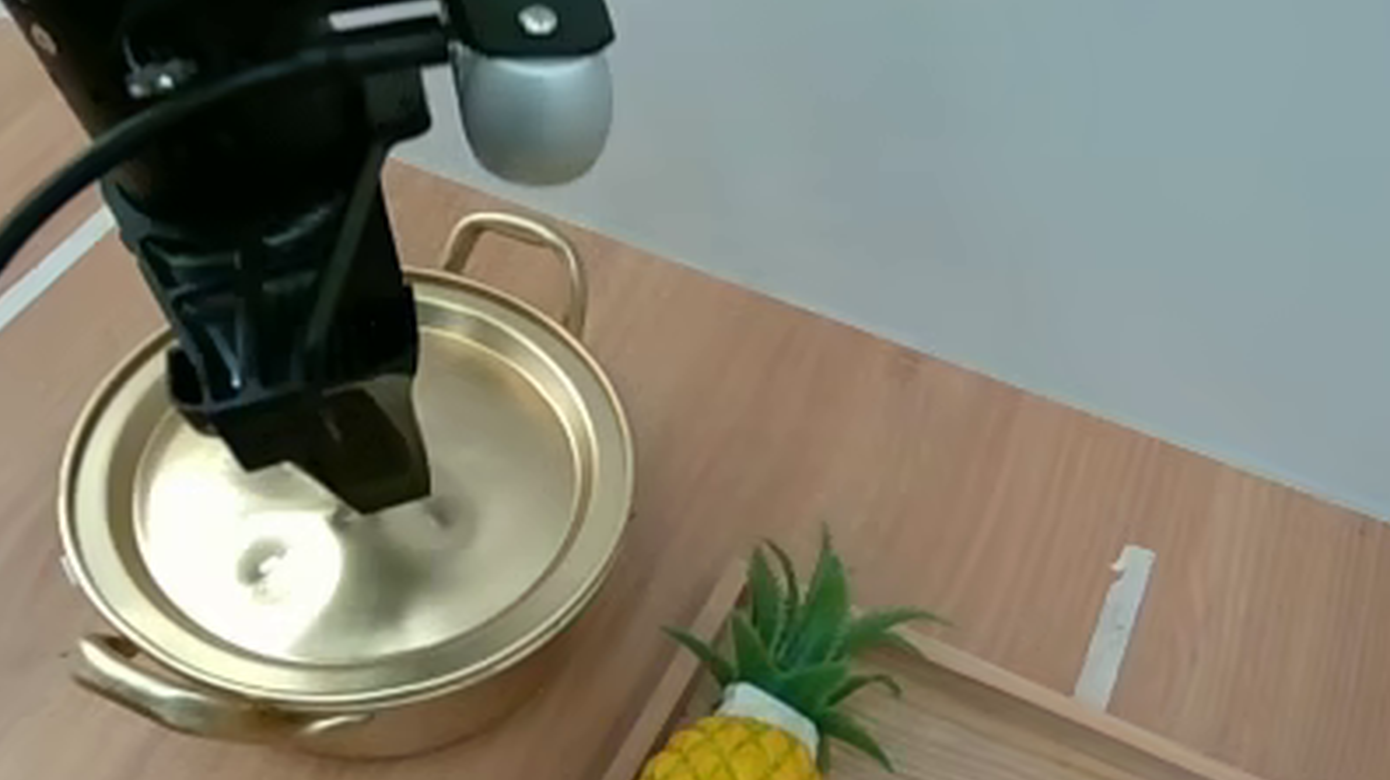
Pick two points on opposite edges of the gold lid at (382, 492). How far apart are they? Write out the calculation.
True size: about 16.6 cm
Opposite edges: (73, 569), (627, 432)
Size in pixels = sqrt((627 - 73)^2 + (569 - 432)^2) = 571 px
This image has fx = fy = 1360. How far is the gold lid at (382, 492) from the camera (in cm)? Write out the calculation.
Depth = focal length * true size / size in pixels = 1360 * 16.6 / 571 = 39.5 cm
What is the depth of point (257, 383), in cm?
26.4
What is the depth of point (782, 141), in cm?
50.7
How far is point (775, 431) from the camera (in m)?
0.526
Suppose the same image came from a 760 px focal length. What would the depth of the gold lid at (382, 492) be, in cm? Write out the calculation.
Depth = focal length * true size / size in pixels = 760 * 16.6 / 571 = 22.1 cm
